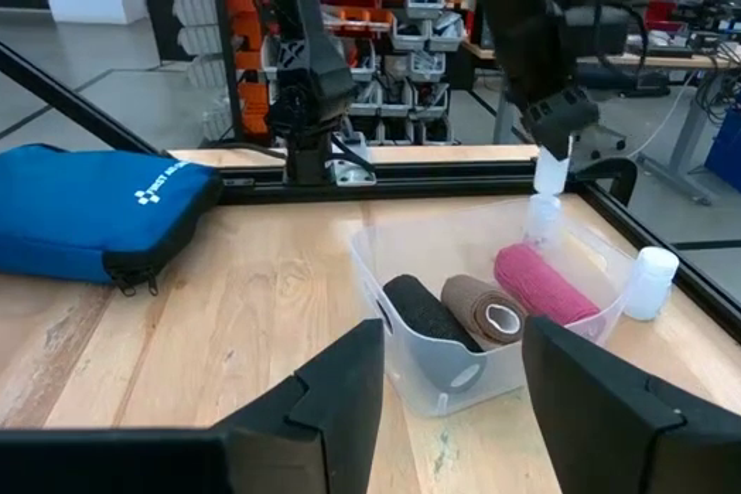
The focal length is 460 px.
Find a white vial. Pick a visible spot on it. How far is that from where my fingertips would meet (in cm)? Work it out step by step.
Where the fingertips would meet: pixel (453, 334), depth ≈ 10.9 cm
White vial: pixel (658, 262), depth ≈ 38.8 cm
Forward = object depth - fingertip depth = 38.8 - 10.9 = 27.9 cm
Right of the fingertips ≈ 20.2 cm
Down from the fingertips ≈ -1.3 cm
Distance = √(forward² + right² + down²) = √(27.9² + 20.2² + (-1.3)²) = 34.5 cm
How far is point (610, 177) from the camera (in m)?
0.625
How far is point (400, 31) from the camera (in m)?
1.960
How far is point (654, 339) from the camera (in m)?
0.390
